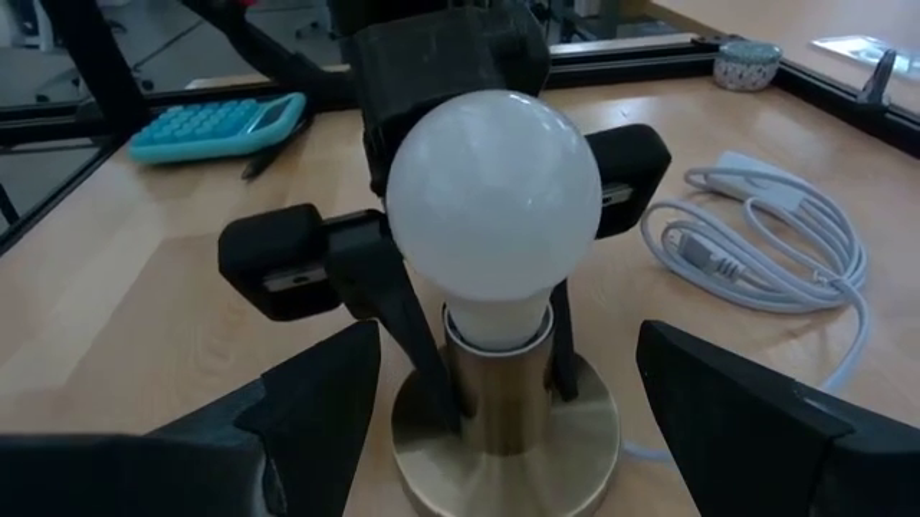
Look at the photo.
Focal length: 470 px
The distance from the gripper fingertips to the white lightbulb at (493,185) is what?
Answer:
0.036 meters
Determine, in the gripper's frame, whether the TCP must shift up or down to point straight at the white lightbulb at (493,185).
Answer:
up
